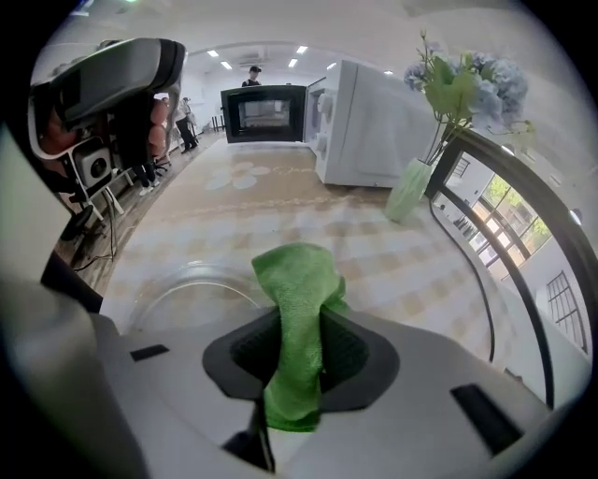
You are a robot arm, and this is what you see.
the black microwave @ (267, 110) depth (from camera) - 18 inches
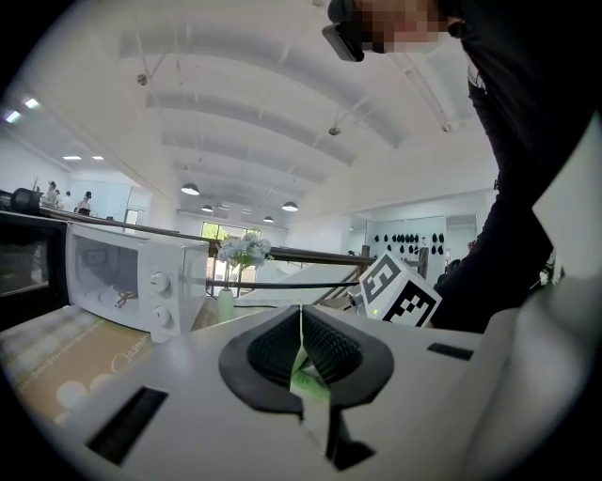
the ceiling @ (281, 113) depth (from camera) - 89 inches
